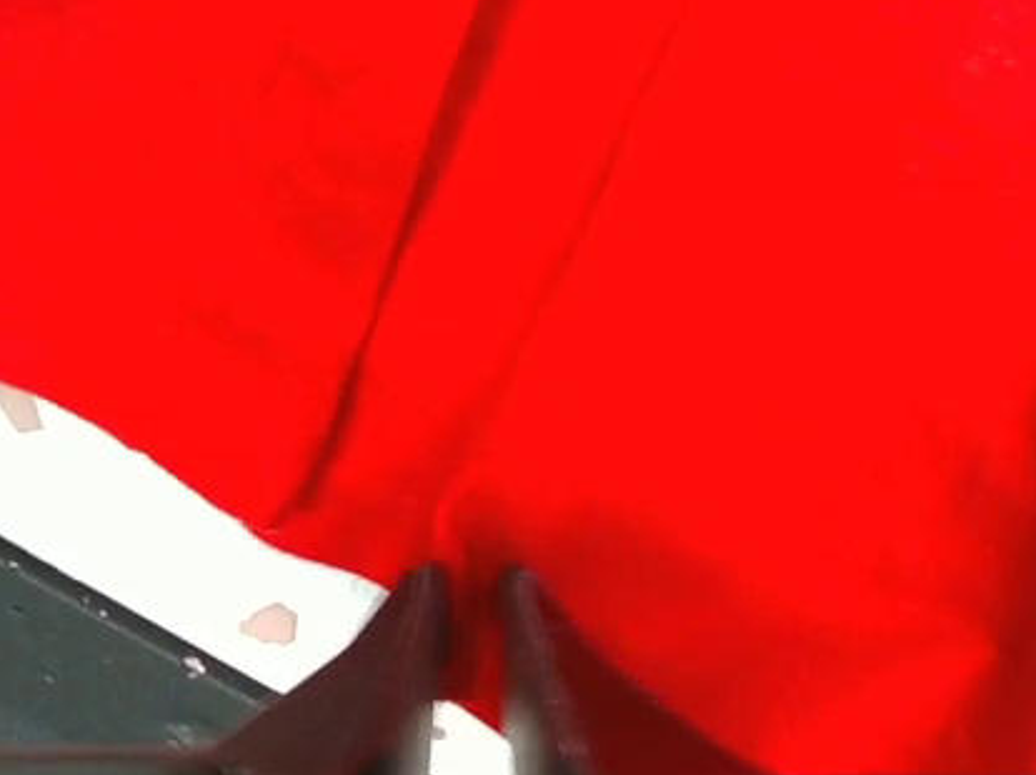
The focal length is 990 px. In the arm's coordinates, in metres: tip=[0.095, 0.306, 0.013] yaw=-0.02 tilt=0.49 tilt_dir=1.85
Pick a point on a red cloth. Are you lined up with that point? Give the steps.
Red cloth: pixel (739, 248)
Spot straight below the gripper: (468, 593)
Error right in the image ≈ 0.035 m
Error up in the image ≈ 0.053 m
Image right, in the arm's axes = (cos(yaw), sin(yaw)) = (cos(-0.02), sin(-0.02)) = (1.000, -0.020)
Image up, in the arm's axes = (-sin(yaw), cos(yaw)) = (0.020, 1.000)
Move = error right × image right + error up × image up = 0.035 × (1.000, -0.020) + 0.053 × (0.020, 1.000) = (0.036, 0.052) m
New position = tip + move = (0.095, 0.306) + (0.036, 0.052) = (0.131, 0.358) m
Distance to move = √(0.036² + 0.052²) = 0.063 m
Lined up (within 0.02 m)? 0.063 ≥ 0.02, so no
